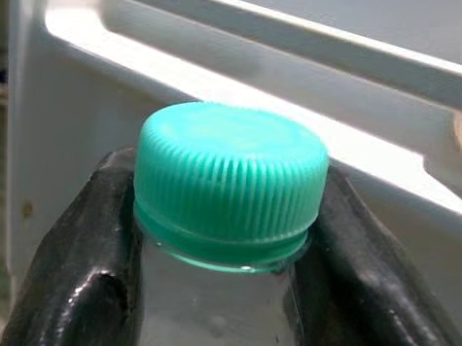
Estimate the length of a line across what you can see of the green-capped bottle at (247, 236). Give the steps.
True span ≈ 2.7 cm
Edges: (144, 236), (306, 236)
Span in the image = 306 - 144 = 162 px
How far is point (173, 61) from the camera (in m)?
0.22
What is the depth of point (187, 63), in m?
0.22
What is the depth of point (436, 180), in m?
0.15
